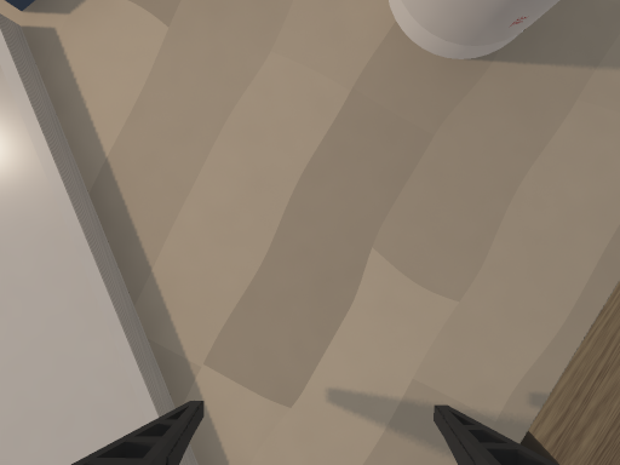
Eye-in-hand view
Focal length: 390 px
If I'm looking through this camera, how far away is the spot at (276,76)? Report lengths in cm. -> Depth: 17.8 cm.
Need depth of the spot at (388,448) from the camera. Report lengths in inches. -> About 7.5 in from the camera.
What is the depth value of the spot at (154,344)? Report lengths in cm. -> About 18.9 cm.
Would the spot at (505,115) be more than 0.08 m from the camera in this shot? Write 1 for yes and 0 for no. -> 1
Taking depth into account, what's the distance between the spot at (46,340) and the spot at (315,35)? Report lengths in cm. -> Looks like 19.3 cm.
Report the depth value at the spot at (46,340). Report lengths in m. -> About 0.187 m from the camera.
